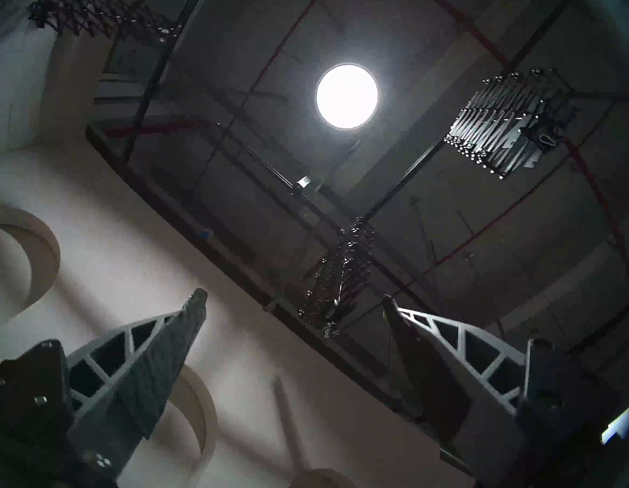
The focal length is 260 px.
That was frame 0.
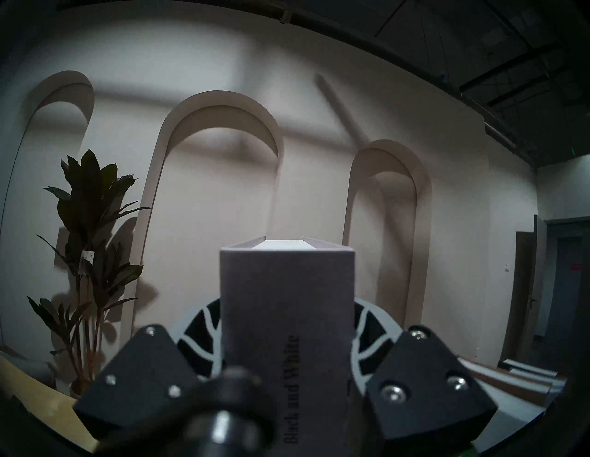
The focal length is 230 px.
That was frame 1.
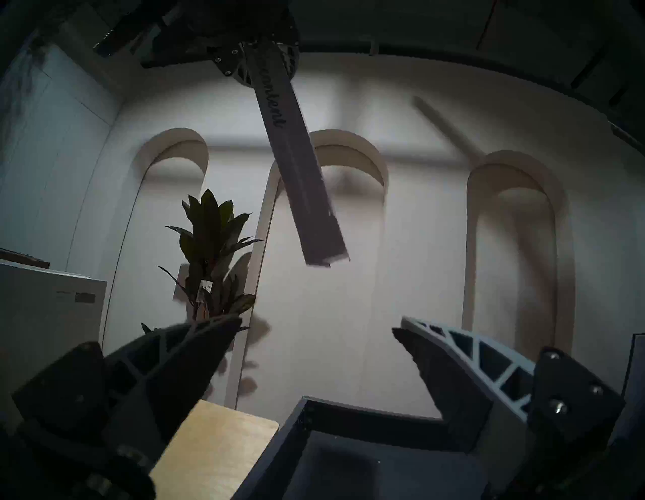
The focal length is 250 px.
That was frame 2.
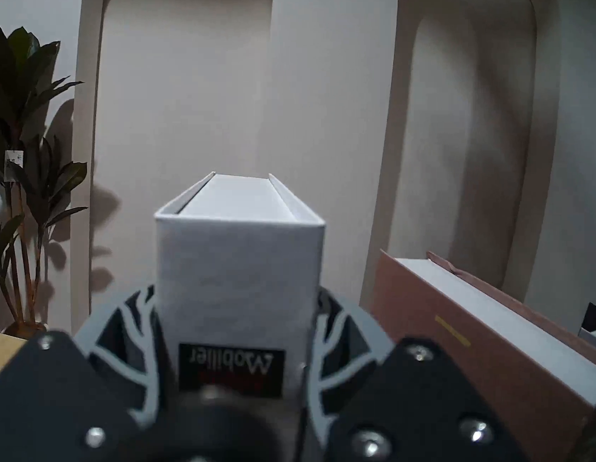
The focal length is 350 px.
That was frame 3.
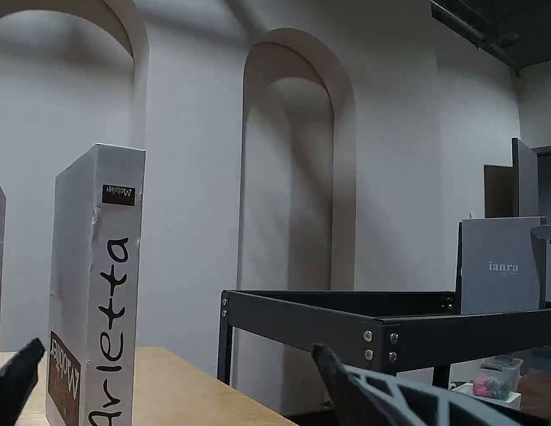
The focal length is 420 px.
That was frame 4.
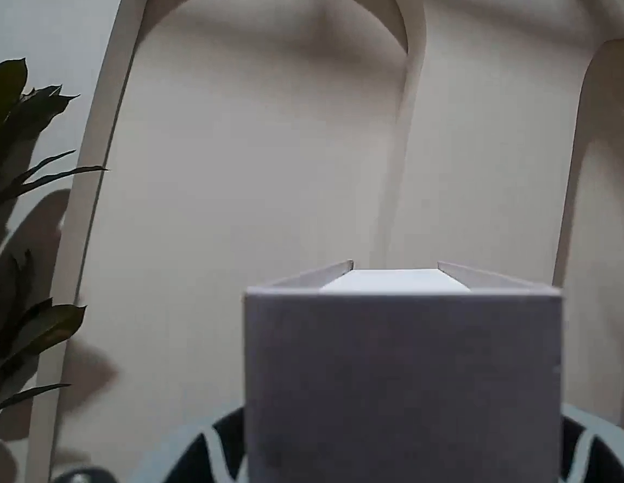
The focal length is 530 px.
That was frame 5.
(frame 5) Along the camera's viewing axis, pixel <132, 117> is 1.5 m out.
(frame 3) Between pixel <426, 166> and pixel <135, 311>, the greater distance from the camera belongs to pixel <426, 166>.
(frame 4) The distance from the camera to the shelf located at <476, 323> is 0.6 m.
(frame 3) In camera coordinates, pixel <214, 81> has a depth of 1.4 m.
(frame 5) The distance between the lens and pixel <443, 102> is 1.4 m.
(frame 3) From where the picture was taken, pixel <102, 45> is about 1.3 m away.
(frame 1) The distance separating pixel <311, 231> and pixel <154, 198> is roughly 1.1 m.
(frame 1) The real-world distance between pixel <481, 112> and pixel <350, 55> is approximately 1.8 m.
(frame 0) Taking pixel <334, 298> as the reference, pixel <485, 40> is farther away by 1.4 m.
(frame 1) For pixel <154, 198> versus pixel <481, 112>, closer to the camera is pixel <154, 198>.
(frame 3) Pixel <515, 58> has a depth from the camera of 1.6 m.
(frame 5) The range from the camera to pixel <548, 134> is 1.4 m.
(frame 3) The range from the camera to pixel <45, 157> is 1.2 m.
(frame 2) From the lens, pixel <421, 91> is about 1.7 m away.
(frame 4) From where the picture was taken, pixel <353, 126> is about 2.5 m away.
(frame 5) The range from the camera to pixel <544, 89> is 1.4 m.
